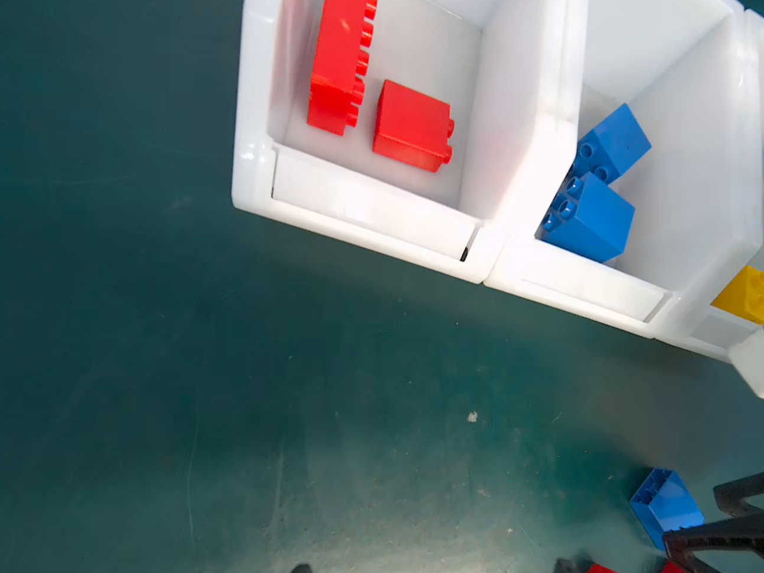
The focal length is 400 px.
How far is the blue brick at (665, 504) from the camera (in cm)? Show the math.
Actual size: about 3.5 cm
Edges: (640, 521), (687, 491)
Size in the image = sqrt((687 - 640)^2 + (521 - 491)^2) = 56 px
Depth = focal length * actual size / size in the image = 400 * 3.5 / 56 = 25.0 cm
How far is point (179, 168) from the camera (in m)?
0.185
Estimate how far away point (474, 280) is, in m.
0.208
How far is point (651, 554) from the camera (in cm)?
24.9
